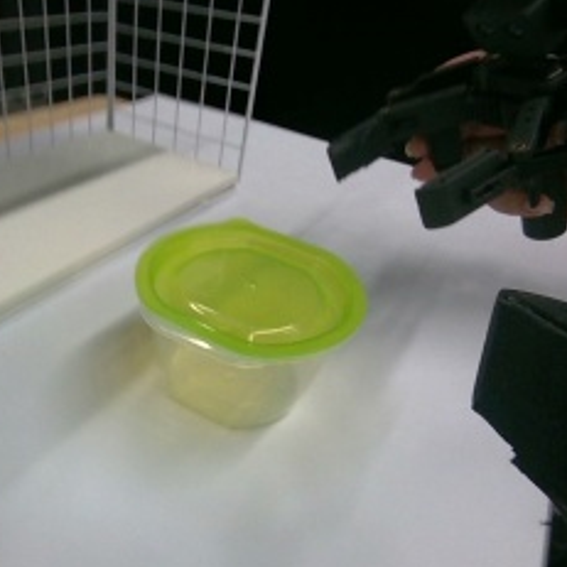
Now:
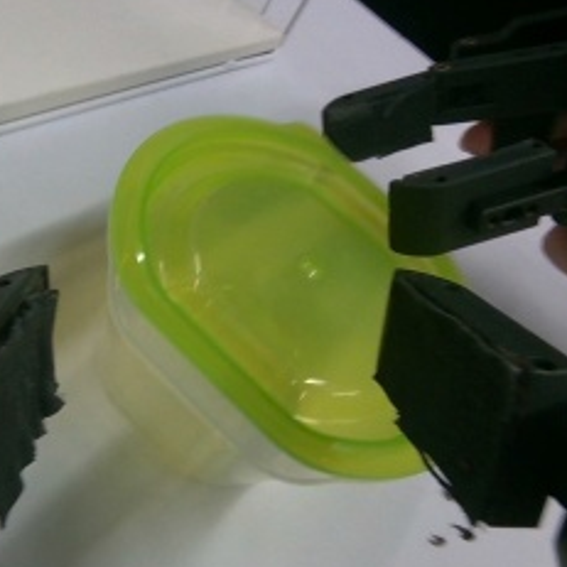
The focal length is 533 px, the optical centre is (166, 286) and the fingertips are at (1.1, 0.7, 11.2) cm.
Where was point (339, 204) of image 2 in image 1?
[264, 245]
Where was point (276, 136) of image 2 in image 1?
[221, 227]
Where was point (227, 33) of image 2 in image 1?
[199, 183]
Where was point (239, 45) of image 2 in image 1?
[209, 188]
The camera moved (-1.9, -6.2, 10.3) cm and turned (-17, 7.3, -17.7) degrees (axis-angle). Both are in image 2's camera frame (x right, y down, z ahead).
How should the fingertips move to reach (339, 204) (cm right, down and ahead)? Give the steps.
Match in image 1: (264, 245)
Lens distortion: small
Without the rotation = (264, 245) rotated by (17, -7.3, 17.7) degrees = (233, 106)
Shift in x = 233 − 339 = -106 px
Pixels from centre = 233 − 166 = 67 px
Depth = (focal length × move right − pixels from centre × move ahead) / shift = (533 × (-1.9) − 67 × 10.3) / (-106) = (-1012.7 − 690.1) / (-106) = -1702.8 / (-106) = 16.1 cm
Right of the camera = (x − centre x) × depth / focal length = (339 − 166) × 16.1 / 533 = 5.2 cm
Down from the camera = (y − centre y) × depth / focal length = (204 − 286) × 16.1 / 533 = -2.5 cm
From the fingertips = (right, down, depth) − fingertips = (5.2, -2.5, 16.1) − (1.1, 0.7, 11.2) = (4.1, -3.2, 4.9) cm
Is that point where the fingertips would close? no
